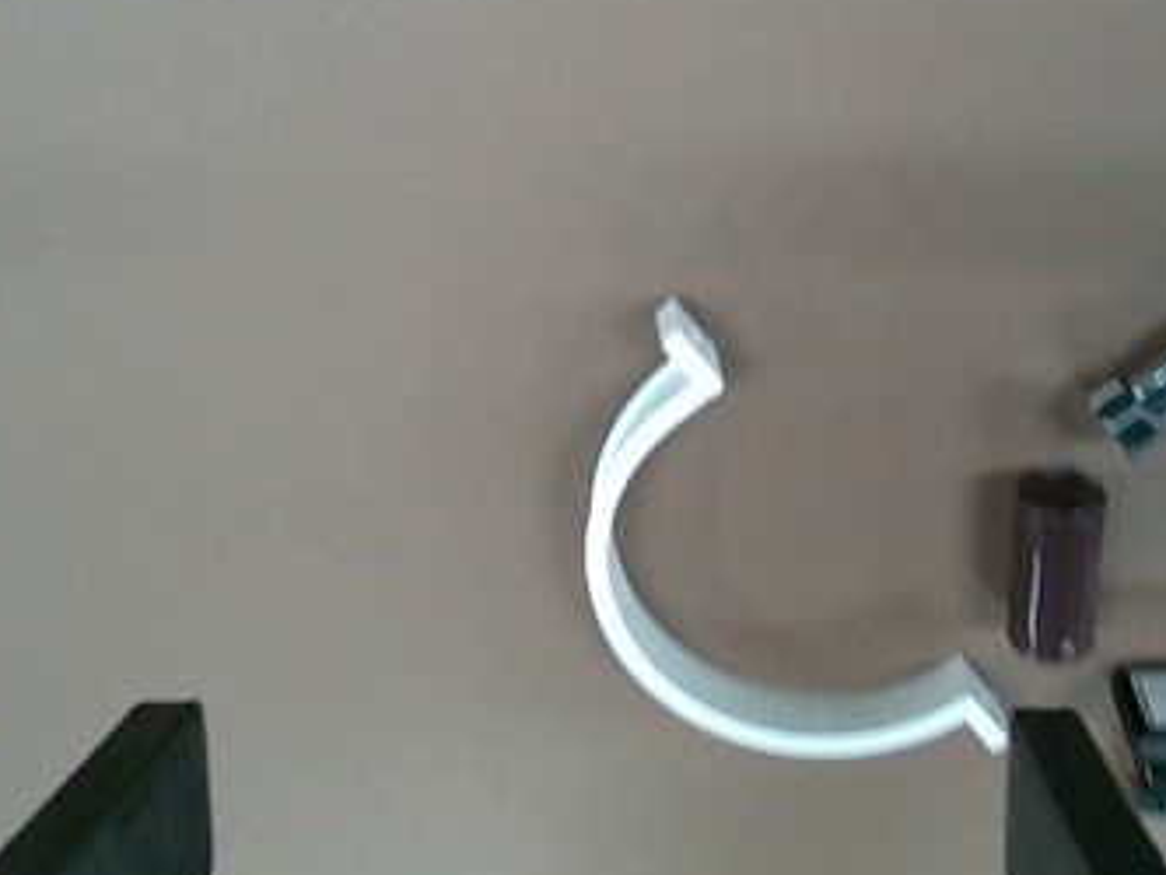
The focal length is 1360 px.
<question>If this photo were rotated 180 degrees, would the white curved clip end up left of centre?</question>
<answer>yes</answer>
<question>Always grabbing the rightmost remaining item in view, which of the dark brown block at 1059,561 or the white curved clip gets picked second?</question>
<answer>the white curved clip</answer>
